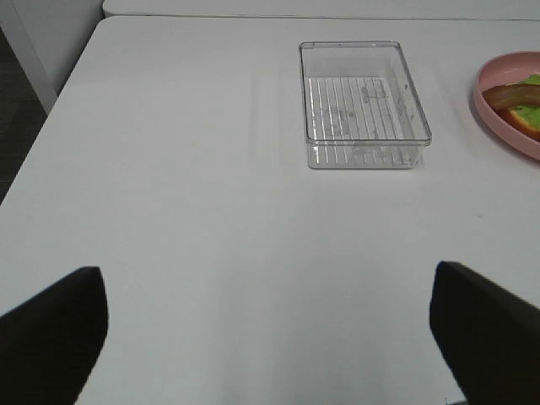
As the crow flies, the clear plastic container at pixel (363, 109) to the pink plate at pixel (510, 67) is 220 millimeters.
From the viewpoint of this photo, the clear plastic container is 545 millimeters away.
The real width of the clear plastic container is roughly 143 millimeters.
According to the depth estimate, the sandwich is 512 millimeters from the camera.
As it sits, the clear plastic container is 44 millimeters tall.
